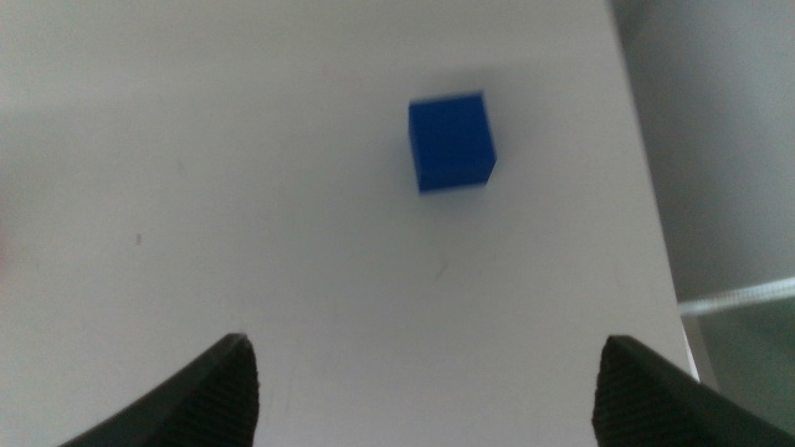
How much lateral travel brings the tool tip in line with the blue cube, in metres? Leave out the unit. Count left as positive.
-0.027

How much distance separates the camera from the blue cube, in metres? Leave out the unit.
0.368

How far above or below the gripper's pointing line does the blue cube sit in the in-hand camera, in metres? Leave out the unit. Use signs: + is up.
+0.008

